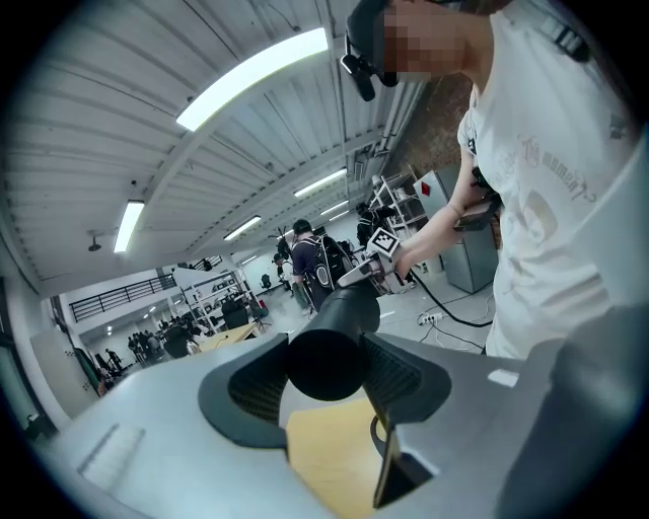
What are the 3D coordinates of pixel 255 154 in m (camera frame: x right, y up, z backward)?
(-1.045, 1.595, -1.980)

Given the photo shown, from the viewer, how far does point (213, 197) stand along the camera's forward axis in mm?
2501

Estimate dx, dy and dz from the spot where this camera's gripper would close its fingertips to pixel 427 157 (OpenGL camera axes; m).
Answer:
(1.780, 1.785, -1.944)

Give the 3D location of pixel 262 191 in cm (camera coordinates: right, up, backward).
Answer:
(-132.1, 145.8, -304.2)

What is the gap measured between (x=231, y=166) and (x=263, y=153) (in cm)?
53.6

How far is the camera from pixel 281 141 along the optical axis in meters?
1.94

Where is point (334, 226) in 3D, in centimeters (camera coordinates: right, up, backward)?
(34.0, 98.6, -469.1)

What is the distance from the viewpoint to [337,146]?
257.8 cm

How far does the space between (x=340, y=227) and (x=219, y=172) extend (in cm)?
347.8

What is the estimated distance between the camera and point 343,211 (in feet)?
15.51

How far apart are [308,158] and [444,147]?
2368mm

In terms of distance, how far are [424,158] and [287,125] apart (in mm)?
2327

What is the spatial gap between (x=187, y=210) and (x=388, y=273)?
3.59m

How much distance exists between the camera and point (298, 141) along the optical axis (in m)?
2.09

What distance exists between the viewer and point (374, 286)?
361 mm

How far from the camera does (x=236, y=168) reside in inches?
82.37

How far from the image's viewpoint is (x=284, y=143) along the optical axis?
6.636 ft

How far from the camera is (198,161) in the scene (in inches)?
58.63

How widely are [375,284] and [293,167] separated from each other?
3.25m
